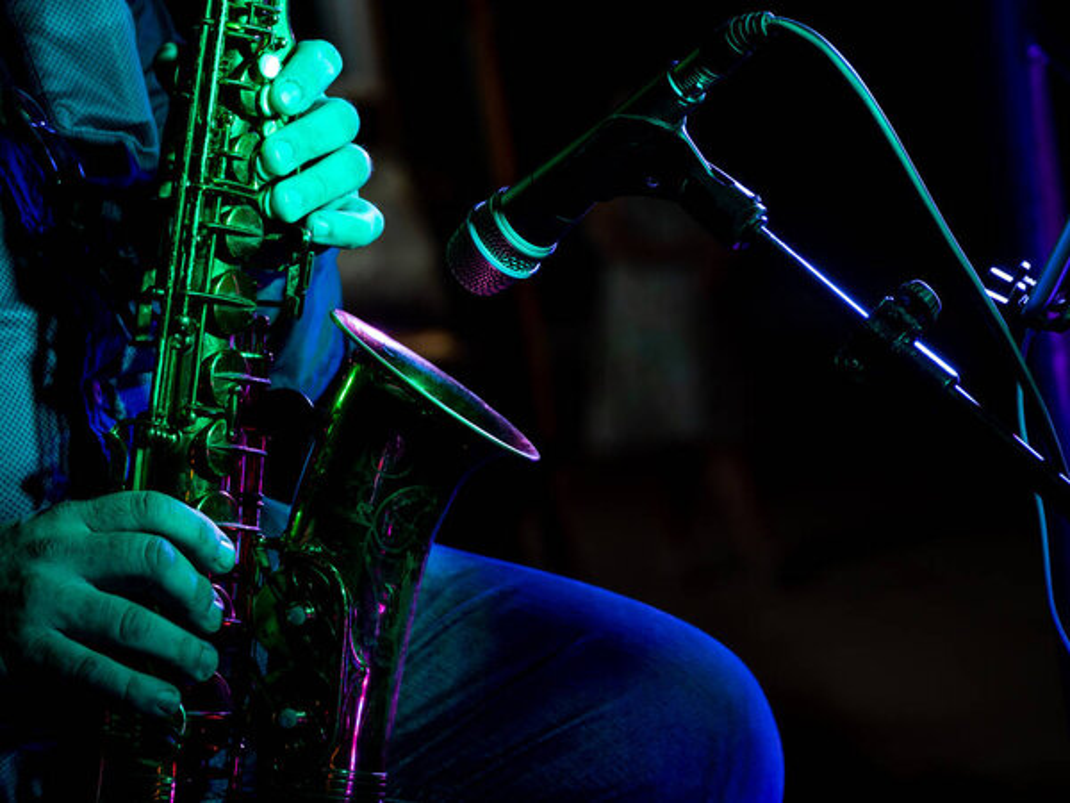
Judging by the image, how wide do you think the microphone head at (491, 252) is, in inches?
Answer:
2 inches
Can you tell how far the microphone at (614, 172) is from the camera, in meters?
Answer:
0.75 meters
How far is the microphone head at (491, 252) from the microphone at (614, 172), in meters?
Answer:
0.08 meters
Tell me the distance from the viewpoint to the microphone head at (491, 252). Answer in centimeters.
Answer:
79 centimeters
